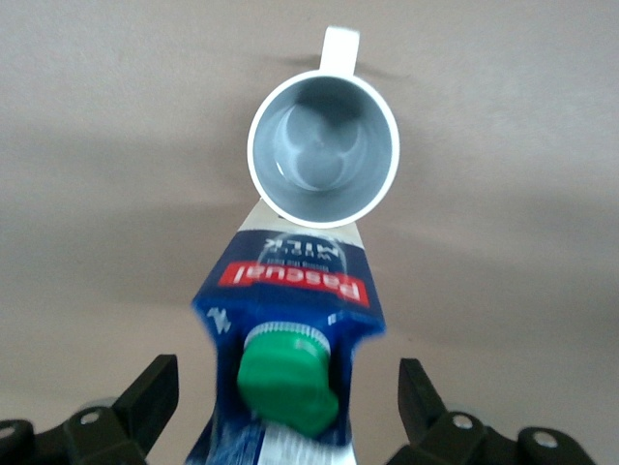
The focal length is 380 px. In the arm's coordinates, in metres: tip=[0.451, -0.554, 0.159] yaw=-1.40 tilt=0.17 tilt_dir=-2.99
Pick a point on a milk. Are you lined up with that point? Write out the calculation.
Milk: at (290, 320)
Going straight down, the gripper lands at: (289, 378)
Error right in the picture ~ 0.003 m
Error up in the picture ~ 0.039 m
Picture right, in the arm's axes = (cos(yaw), sin(yaw)) = (cos(-1.40), sin(-1.40)) = (0.170, -0.985)
Picture up, in the arm's axes = (-sin(yaw), cos(yaw)) = (0.985, 0.170)
Move = error right * picture right + error up * picture up = 0.003 * (0.170, -0.985) + 0.039 * (0.985, 0.170) = (0.039, 0.004) m
New position = tip + move = (0.451, -0.554) + (0.039, 0.004) = (0.490, -0.550) m
Length of the move = sqrt(0.039**2 + 0.004**2) = 0.039 m
Lined up (within 0.02 m)? 0.039 >= 0.02, so no
